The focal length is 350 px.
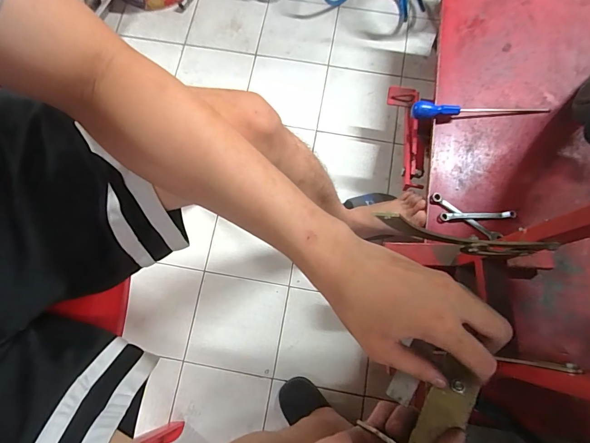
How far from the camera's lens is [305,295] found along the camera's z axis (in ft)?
2.615

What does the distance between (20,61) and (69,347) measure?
0.289 meters

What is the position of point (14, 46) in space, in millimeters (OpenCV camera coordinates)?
(-168, -105, 209)

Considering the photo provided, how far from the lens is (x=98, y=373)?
370 millimetres

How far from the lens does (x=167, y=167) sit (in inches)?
10.64

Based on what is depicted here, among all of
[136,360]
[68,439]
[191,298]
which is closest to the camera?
[68,439]

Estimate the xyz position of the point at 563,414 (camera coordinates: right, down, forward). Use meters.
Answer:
(0.432, 0.311, 0.563)

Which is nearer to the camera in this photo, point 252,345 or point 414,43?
point 252,345

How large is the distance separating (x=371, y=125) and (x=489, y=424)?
66.7 cm

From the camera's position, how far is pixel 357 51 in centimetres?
94.3

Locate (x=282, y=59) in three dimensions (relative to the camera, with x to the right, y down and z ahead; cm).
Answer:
(-3.5, -44.1, 95.3)

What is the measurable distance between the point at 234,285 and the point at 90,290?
0.421 metres

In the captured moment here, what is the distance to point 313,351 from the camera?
2.508ft

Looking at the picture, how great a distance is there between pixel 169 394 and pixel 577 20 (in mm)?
1162

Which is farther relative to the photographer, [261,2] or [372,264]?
[261,2]

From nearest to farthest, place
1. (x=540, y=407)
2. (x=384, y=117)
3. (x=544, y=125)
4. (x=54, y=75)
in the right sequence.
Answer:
(x=54, y=75) → (x=540, y=407) → (x=544, y=125) → (x=384, y=117)

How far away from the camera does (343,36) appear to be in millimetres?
954

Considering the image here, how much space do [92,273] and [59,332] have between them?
7.1 centimetres

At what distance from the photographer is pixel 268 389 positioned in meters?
0.751

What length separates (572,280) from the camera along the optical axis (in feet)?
1.997

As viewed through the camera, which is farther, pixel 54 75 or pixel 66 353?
pixel 66 353

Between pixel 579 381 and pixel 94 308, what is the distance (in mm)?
728

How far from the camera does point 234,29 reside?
96.1 cm
